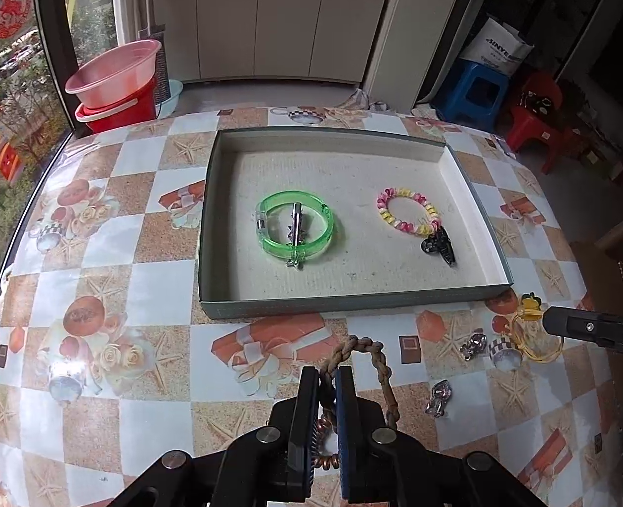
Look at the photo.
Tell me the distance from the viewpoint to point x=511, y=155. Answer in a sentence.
Point x=511, y=155 lies at roughly 45.9 centimeters from the camera.
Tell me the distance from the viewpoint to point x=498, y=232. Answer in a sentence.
Point x=498, y=232 lies at roughly 33.8 centimeters from the camera.
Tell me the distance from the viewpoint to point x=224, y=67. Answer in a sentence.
Point x=224, y=67 lies at roughly 135.7 centimeters from the camera.
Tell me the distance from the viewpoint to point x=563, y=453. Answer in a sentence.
Point x=563, y=453 lies at roughly 19.1 centimeters from the camera.
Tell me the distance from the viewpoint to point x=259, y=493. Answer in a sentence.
Point x=259, y=493 lies at roughly 5.3 centimeters from the camera.
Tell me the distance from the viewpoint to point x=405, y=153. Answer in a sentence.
Point x=405, y=153 lies at roughly 37.2 centimeters from the camera.
